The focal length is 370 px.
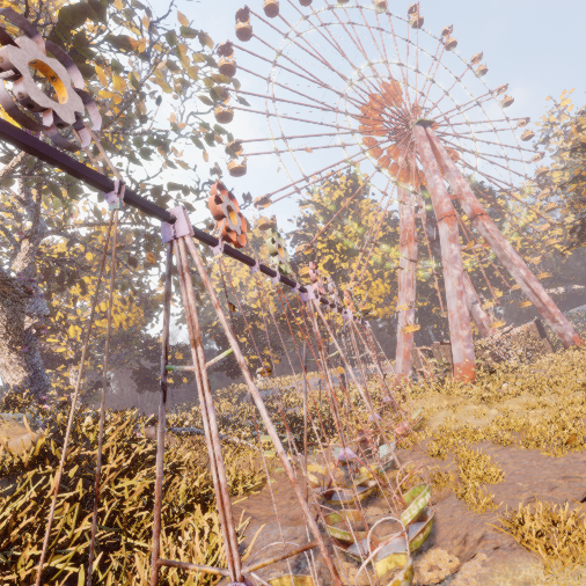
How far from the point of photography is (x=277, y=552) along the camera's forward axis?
8.76m

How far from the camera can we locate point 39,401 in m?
17.8

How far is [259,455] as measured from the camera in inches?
615

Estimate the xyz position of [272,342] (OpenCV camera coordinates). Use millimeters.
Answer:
(-2566, 6427, 48125)

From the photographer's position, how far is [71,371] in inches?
1695

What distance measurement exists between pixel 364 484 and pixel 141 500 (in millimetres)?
6361

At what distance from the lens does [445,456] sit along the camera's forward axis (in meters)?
12.9

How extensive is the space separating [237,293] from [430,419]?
59472 millimetres

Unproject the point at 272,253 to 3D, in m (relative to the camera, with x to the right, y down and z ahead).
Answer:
(-0.46, -0.92, 8.59)

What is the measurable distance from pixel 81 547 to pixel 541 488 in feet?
33.5

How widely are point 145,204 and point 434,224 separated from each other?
42.5 meters

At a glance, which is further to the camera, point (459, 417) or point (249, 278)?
point (249, 278)

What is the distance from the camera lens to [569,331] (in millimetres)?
34563

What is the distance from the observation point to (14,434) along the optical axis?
12060 mm

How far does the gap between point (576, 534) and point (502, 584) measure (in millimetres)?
1441

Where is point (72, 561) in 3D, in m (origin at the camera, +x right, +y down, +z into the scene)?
(-4.62, 5.64, 7.80)

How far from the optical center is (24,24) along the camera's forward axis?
11.6ft

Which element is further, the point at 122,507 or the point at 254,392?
the point at 122,507

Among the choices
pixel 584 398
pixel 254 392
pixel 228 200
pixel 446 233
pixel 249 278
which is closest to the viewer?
pixel 254 392

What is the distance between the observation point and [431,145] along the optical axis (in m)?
39.8

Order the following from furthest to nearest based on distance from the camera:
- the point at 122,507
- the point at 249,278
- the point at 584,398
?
the point at 249,278 > the point at 584,398 > the point at 122,507

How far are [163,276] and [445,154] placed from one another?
30940 millimetres

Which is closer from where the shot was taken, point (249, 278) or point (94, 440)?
point (94, 440)
